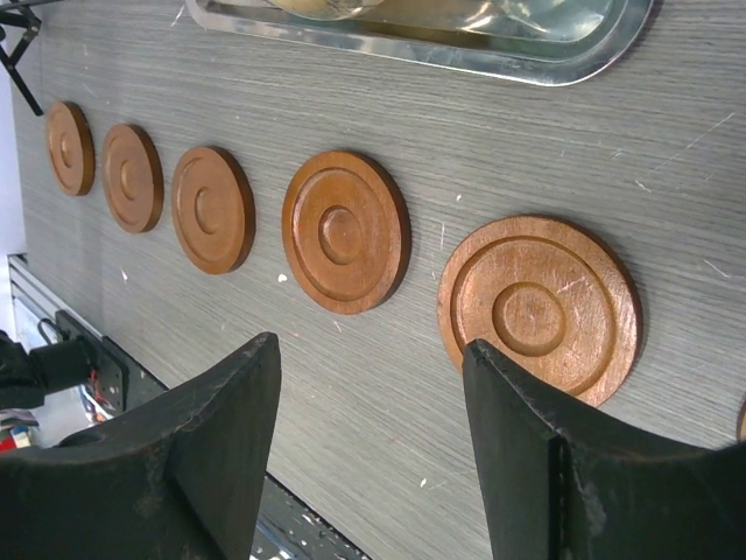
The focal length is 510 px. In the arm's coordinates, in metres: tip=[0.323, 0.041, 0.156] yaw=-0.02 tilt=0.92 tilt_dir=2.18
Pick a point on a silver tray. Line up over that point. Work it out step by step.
Silver tray: at (474, 41)
Where the gripper would land: (540, 283)
Error right in the picture ≈ -0.040 m
Error up in the picture ≈ 0.123 m
Picture right, in the arm's axes = (cos(yaw), sin(yaw)) = (cos(-0.02), sin(-0.02)) = (1.000, -0.020)
Picture up, in the arm's axes = (-sin(yaw), cos(yaw)) = (0.020, 1.000)
Move = error right · picture right + error up · picture up = -0.040 · (1.000, -0.020) + 0.123 · (0.020, 1.000) = (-0.038, 0.124) m
New position = tip + move = (0.323, 0.041) + (-0.038, 0.124) = (0.285, 0.165) m
Length of the move = √((-0.038)² + 0.124²) = 0.130 m
Lined up already (within 0.02 m)? 0.130 ≥ 0.02, so no
